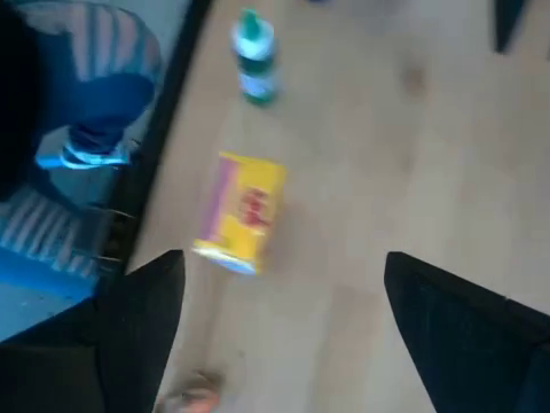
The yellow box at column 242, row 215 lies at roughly 22.8 cm from the camera.
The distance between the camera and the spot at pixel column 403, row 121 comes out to 36.8 cm.
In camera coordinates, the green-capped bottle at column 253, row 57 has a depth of 29.2 cm.
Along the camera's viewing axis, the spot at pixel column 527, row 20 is 38.1 cm out.
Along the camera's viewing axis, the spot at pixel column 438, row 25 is 38.4 cm out.
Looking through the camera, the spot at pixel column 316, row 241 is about 35.0 cm away.
